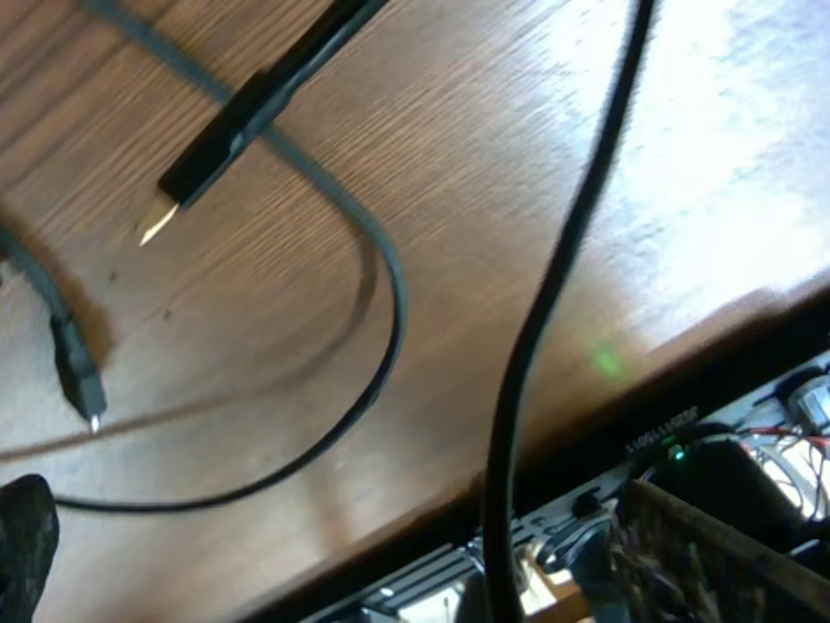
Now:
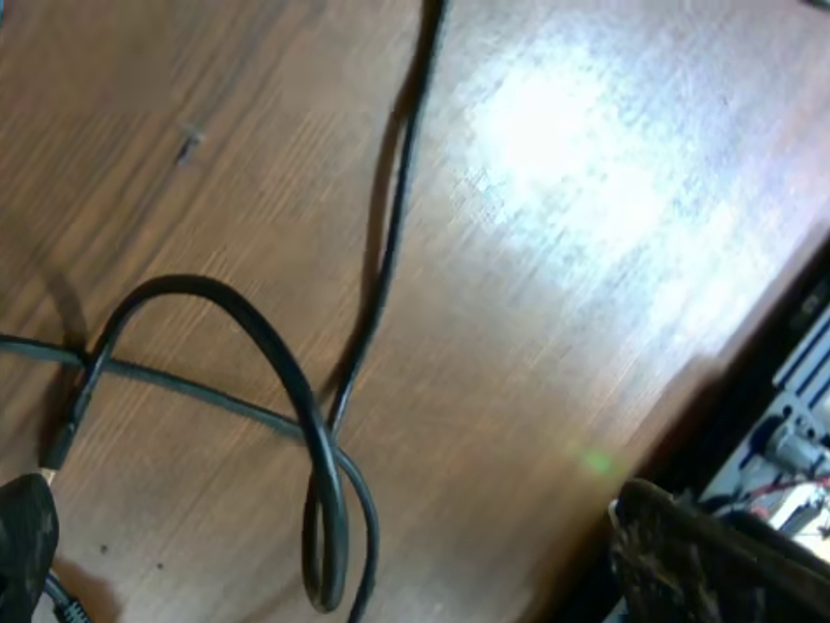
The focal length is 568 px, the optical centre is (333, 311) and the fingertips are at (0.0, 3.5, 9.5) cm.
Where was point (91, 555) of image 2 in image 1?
[98, 281]
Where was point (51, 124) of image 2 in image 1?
out of view
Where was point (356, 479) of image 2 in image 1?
[399, 289]
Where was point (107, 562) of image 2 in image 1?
[112, 292]
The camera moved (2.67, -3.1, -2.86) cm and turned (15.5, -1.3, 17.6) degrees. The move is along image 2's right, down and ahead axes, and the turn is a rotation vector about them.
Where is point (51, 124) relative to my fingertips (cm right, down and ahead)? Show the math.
Match in image 1: out of view, so can't triangulate
Estimated depth: about 17.9 cm
Right of the camera = (x - centre x) * depth / focal length = (51 - 333) * 17.9 / 568 = -8.9 cm
Down from the camera = (y - centre y) * depth / focal length = (124 - 311) * 17.9 / 568 = -5.9 cm
From the fingertips = (right, down, depth) - fingertips = (-8.9, -5.9, 17.9) - (0.0, 3.5, 9.5) = (-8.9, -9.4, 8.4) cm
Between the fingers? no
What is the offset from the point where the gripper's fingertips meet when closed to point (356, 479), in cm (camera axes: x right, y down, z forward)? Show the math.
Match in image 1: (399, 289)
Lens distortion: small
Without the rotation = (399, 289) rotated by (-15.5, 1.3, -17.6) degrees = (427, 421)
Parallax in x = 427 - 356 = 71 px
Pixels from centre = 427 - 333 = 94 px
Depth = (focal length * move right - pixels from centre * move ahead) / parallax = (568 * 2.67 - 94 * (-2.86)) / 71 = (1516.56 - (-268.84)) / 71 = 1785.4 / 71 = 25.1 cm
Right of the camera = (x - centre x) * depth / focal length = (356 - 333) * 25.1 / 568 = 1.0 cm
Down from the camera = (y - centre y) * depth / focal length = (479 - 311) * 25.1 / 568 = 7.4 cm
From the fingertips = (right, down, depth) - fingertips = (1.0, 7.4, 25.1) - (0.0, 3.5, 9.5) = (1.0, 3.9, 15.6) cm
Between the fingers? no
